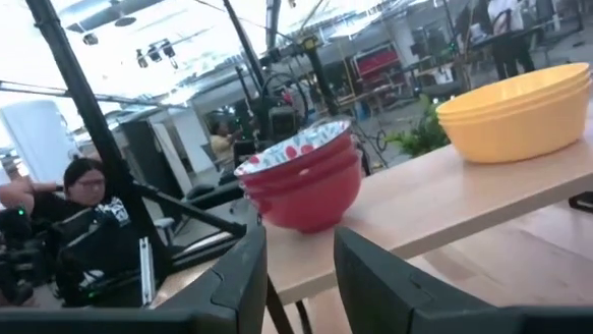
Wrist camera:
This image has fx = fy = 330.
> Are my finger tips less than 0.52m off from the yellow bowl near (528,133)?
Yes
